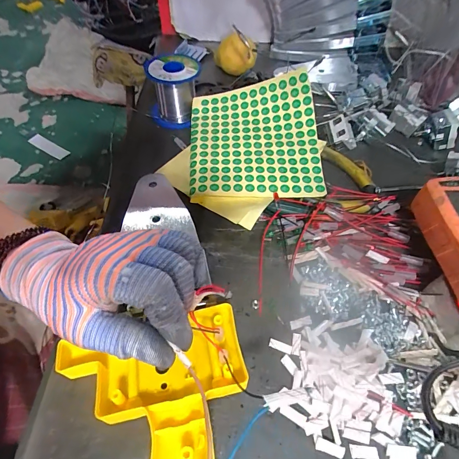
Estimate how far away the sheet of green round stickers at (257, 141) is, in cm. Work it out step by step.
Edges: (190, 134), (317, 134)
Physical span ≈ 14.1 cm
Span in pixels = 317 − 190 = 127 px
Focal length ≈ 320 px
Depth = focal length × physical span ÷ span in pixels = 320 × 14.1 ÷ 127 = 35.5 cm
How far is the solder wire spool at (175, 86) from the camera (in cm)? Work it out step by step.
Edges: (172, 54), (172, 126)
Physical span ≈ 9.2 cm
Span in pixels = 126 − 54 = 72 px
Depth = focal length × physical span ÷ span in pixels = 320 × 9.2 ÷ 72 = 40.9 cm
